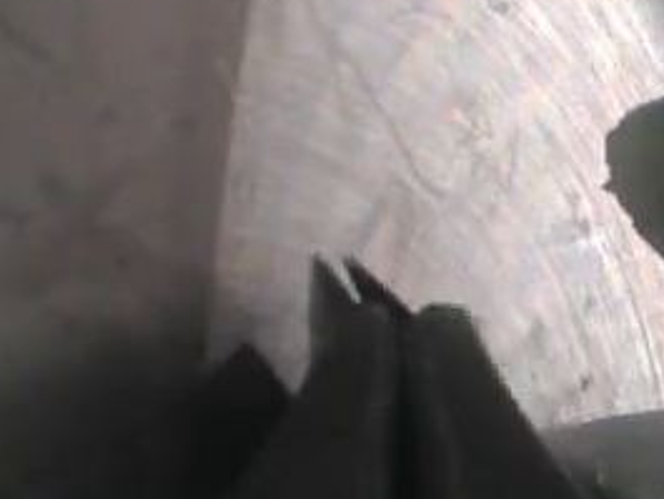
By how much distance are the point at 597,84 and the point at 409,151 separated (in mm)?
34

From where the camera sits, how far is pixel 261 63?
119 mm

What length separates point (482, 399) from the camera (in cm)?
9.7

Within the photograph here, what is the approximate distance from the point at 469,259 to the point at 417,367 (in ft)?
0.124

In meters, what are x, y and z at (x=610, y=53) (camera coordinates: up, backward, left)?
(0.024, -0.153, -0.036)

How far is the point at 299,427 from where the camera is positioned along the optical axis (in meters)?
0.094

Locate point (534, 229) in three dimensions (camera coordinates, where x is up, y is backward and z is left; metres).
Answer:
(0.002, -0.145, -0.024)

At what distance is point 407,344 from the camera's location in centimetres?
10.7

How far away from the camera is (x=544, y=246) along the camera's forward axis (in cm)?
14.6

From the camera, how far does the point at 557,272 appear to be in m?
0.148

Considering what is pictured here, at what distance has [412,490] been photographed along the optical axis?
0.310 feet

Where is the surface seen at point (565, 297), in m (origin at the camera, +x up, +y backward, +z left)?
(-0.006, -0.148, -0.028)

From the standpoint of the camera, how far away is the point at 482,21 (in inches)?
5.42

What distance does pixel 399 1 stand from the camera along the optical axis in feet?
0.425
